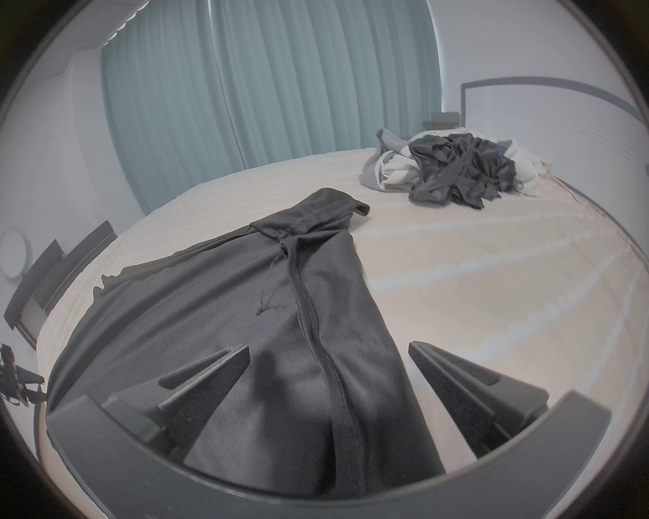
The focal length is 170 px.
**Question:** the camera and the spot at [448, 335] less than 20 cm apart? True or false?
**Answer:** true

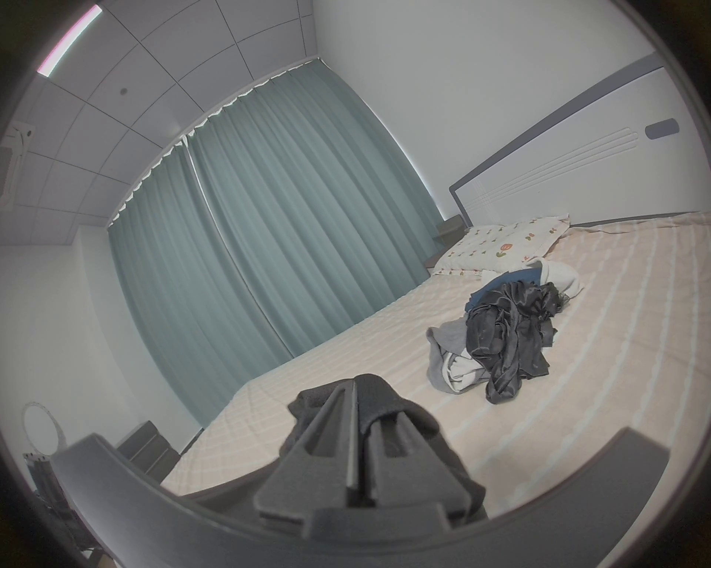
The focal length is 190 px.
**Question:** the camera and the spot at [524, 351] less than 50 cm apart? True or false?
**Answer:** true

